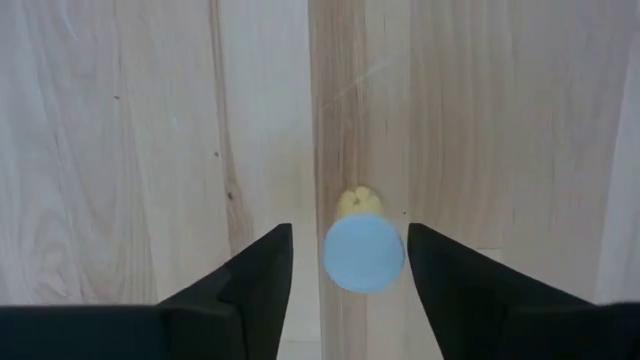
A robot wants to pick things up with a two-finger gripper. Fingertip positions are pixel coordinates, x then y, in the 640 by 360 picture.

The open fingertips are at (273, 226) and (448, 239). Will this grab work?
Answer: Yes

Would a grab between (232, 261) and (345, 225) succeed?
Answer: No

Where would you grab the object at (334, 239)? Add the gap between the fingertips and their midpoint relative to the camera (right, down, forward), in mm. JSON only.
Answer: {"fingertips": [[302, 231], [418, 219]], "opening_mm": 49, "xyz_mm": [15, 18, 136]}

